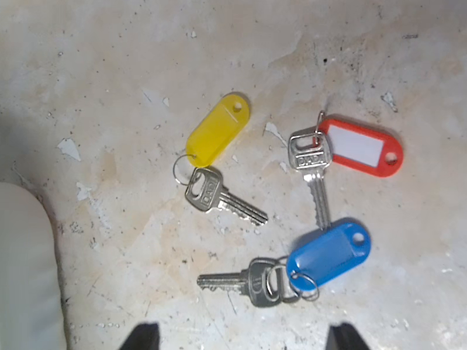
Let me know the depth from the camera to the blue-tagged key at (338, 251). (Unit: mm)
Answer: Looks like 213 mm.
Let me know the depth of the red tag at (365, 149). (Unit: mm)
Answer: Looks like 214 mm.
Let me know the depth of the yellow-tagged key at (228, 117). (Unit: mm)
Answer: Looks like 236 mm.
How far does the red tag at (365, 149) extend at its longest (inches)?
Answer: It's 1.5 in long.
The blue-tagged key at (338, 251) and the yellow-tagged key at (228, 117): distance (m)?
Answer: Just about 0.093 m.
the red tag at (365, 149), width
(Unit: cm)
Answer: roughly 2.3 cm
